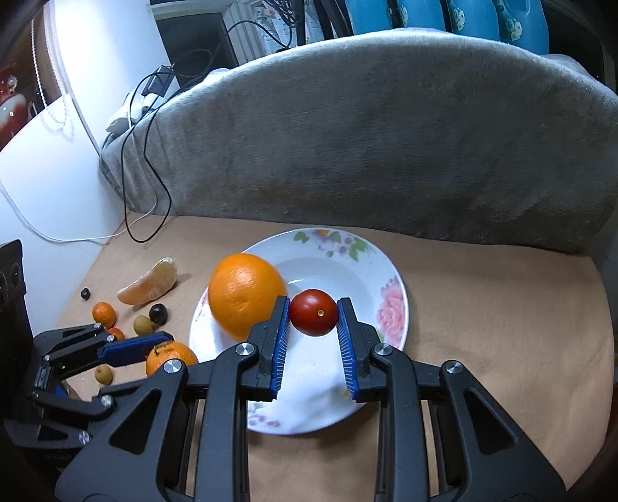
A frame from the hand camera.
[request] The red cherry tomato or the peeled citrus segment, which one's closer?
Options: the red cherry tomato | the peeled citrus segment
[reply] the red cherry tomato
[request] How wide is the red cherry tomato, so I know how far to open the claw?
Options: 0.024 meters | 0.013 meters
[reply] 0.024 meters
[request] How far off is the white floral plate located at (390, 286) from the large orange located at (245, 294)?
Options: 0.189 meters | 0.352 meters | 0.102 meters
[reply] 0.102 meters
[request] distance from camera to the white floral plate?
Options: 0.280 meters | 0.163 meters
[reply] 0.163 meters
